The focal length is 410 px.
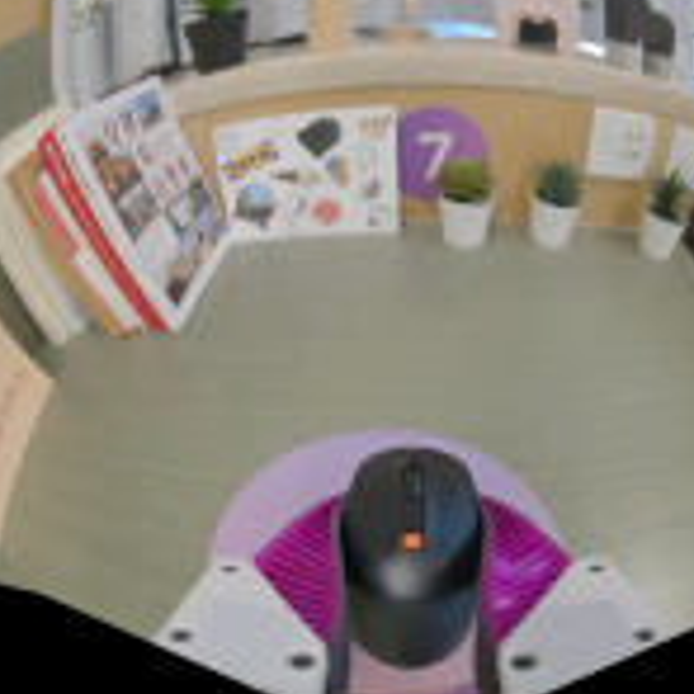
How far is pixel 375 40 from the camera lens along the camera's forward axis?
0.438 meters

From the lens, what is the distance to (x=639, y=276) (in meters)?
0.377

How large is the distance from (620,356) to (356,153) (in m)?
0.342

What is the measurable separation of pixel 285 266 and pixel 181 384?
0.177 metres

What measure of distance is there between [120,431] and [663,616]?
0.447 m

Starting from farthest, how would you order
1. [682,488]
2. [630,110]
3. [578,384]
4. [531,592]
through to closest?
[630,110]
[578,384]
[682,488]
[531,592]

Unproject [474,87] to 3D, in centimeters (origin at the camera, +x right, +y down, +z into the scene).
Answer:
(12.4, -27.2, 35.5)

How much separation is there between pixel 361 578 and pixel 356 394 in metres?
0.217

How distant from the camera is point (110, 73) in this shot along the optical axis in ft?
2.070

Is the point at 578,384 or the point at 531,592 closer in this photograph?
the point at 531,592

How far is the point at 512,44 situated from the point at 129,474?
2.012 feet

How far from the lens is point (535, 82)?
33.5cm

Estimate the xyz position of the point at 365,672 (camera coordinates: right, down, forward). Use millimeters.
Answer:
(2, 186, 180)

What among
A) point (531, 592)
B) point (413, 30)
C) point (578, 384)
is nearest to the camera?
point (531, 592)

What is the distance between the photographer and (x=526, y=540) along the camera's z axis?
106mm

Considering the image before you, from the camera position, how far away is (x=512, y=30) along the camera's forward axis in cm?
36.3

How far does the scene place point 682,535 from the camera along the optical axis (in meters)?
0.192

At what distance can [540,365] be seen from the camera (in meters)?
0.316

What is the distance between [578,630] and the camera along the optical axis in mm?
62

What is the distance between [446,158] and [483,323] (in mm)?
201

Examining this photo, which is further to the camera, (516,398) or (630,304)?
(630,304)

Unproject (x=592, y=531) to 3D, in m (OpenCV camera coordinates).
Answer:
(0.157, 0.124, 0.217)
